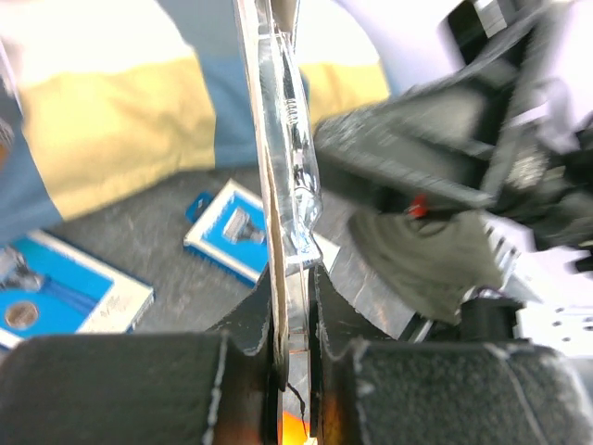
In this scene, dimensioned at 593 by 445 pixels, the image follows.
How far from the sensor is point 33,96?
0.325m

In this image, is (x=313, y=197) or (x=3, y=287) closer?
(x=313, y=197)

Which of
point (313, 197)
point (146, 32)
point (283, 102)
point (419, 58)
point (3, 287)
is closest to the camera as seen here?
point (283, 102)

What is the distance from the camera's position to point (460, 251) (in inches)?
21.08

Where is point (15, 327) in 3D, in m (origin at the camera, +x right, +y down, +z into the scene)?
(-0.282, 0.102, 0.353)

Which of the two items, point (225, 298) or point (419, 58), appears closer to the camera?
point (225, 298)

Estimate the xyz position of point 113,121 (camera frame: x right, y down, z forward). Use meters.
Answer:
(-0.186, -0.101, 0.356)

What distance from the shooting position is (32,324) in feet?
1.180

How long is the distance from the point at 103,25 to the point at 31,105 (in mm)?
126

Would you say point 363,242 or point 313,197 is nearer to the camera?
point 313,197

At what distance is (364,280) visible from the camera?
1.847ft

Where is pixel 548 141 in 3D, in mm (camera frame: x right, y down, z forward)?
(145, -48, 211)

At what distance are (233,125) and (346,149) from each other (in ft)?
1.073

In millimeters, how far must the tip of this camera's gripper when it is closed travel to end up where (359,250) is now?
447

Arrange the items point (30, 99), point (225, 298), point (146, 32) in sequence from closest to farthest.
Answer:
1. point (30, 99)
2. point (146, 32)
3. point (225, 298)

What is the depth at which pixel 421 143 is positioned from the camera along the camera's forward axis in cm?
16.7

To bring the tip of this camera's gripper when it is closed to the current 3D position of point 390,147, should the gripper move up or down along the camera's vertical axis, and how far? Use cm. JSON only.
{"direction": "up", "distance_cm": 5.3}

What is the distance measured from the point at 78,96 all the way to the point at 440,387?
15.83 inches

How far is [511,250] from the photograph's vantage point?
0.717 m

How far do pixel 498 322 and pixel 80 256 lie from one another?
1.610ft

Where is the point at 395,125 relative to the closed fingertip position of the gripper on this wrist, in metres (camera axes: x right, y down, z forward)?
(0.044, -0.063, 0.016)

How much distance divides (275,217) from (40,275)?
408 mm

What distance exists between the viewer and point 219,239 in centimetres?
47.6

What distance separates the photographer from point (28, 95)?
12.83 inches

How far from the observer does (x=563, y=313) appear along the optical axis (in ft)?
1.337

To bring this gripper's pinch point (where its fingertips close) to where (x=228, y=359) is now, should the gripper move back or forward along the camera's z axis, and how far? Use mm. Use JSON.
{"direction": "back", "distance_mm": 112}

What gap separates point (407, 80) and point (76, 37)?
53.0cm
